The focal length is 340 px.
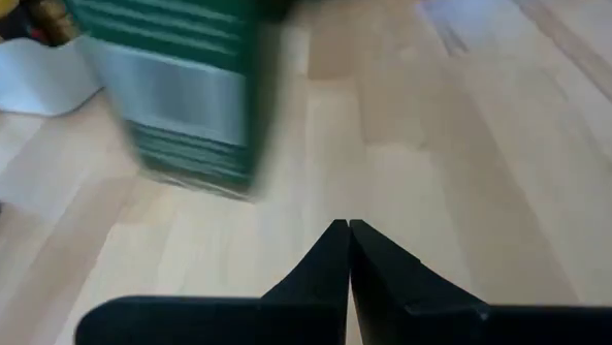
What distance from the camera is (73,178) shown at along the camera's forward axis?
28.3cm

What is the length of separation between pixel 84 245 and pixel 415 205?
0.229m

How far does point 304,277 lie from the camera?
6.7 cm

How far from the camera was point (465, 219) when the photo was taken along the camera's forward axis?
202mm

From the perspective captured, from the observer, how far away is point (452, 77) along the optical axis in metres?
0.298

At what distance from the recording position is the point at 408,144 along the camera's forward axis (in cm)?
25.2

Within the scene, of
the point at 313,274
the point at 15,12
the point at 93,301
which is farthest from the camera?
the point at 15,12

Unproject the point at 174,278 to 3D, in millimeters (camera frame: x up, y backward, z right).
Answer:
(-65, -205, -81)

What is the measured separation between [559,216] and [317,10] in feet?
1.181

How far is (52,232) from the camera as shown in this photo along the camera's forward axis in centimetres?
24.5

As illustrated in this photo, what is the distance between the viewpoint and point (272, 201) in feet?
0.769

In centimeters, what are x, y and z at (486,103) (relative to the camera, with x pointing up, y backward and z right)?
(5.6, -26.9, 14.6)

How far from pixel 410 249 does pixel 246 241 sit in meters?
0.102

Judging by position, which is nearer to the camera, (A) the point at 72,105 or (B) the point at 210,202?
(B) the point at 210,202

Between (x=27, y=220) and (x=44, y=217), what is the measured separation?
0.015 meters

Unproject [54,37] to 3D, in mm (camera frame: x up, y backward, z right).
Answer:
(137, -339, -256)

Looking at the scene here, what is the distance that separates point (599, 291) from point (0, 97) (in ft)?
1.736

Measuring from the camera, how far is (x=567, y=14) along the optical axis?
0.342m

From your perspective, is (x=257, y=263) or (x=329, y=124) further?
(x=329, y=124)

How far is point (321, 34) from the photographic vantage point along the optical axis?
1.272 ft

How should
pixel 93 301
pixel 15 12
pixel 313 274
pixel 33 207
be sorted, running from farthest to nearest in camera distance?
pixel 15 12 > pixel 33 207 > pixel 93 301 > pixel 313 274

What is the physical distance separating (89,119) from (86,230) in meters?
0.154

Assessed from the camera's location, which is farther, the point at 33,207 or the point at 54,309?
the point at 33,207
